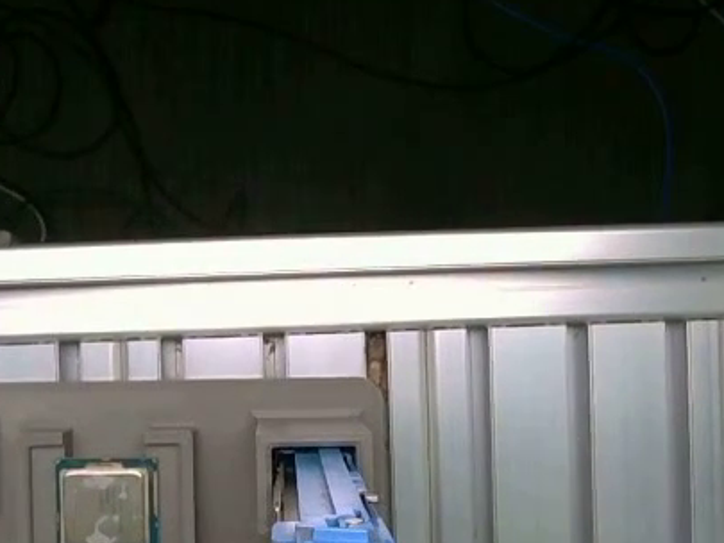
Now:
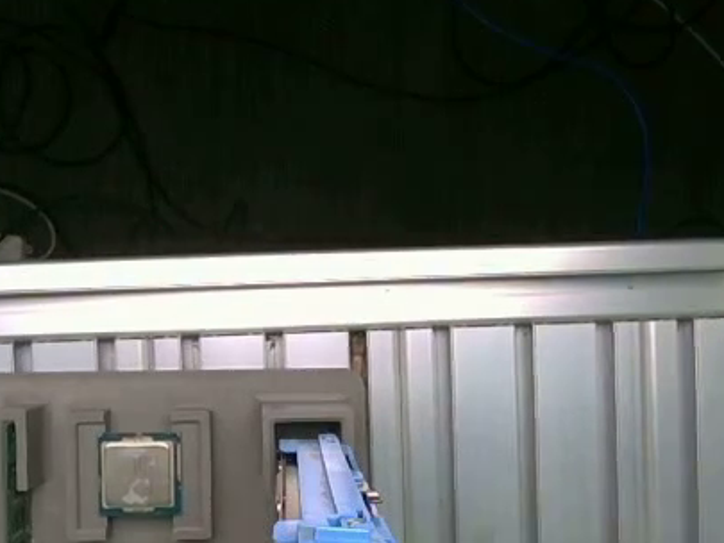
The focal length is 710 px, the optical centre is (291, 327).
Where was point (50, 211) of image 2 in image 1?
[40, 204]
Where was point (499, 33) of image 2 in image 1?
[513, 16]
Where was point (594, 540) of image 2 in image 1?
out of view
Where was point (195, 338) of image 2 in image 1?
[178, 340]
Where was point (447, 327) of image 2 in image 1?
[484, 327]
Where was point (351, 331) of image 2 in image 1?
[367, 332]
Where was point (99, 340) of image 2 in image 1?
[61, 343]
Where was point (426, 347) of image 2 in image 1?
[458, 351]
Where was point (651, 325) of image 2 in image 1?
out of view
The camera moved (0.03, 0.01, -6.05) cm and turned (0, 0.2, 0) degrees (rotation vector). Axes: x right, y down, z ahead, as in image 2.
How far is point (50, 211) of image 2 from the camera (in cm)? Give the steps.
Match in image 1: (40, 204)
Lens distortion: small
Without the rotation = (40, 204) rotated by (0, -0.2, 0) degrees = (37, 204)
Parallax in x = 37 - 50 = -13 px
Pixels from centre = 37 - 291 = -254 px
Depth = (focal length × move right - pixels from centre × move ahead) / parallax = (710 × 0.03 - (-254) × (-6.05)) / (-13) = (21.3 - 1536.7) / (-13) = -1515.4 / (-13) = 116.6 cm
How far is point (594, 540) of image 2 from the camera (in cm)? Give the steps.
Match in image 1: out of view, so can't triangulate
Estimated depth ≈ 34.1 cm
